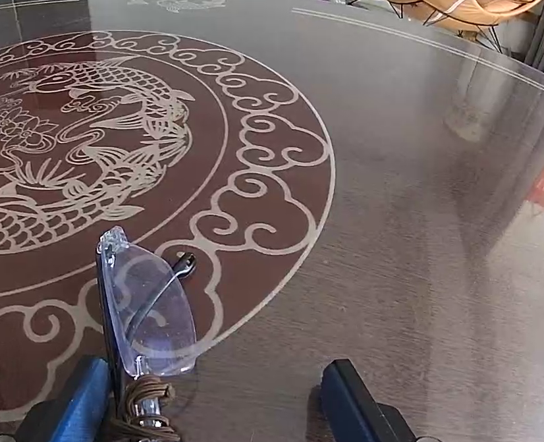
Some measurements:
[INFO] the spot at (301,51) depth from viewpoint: 31 cm
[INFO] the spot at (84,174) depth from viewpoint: 18 cm
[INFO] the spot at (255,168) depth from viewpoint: 19 cm
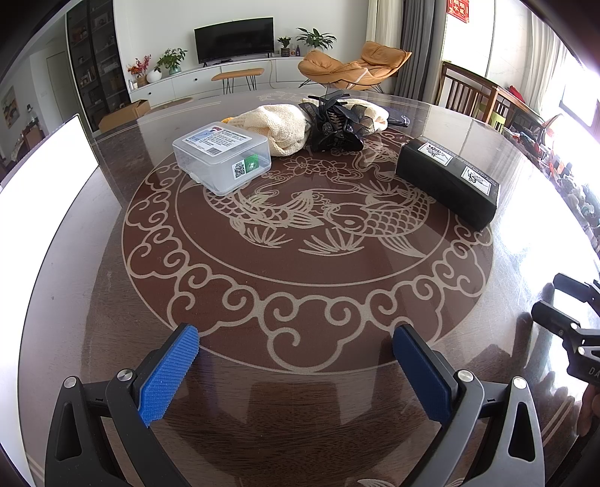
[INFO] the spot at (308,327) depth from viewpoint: 12 cm
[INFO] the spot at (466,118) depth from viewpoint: 41 cm
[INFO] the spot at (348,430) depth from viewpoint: 9 cm
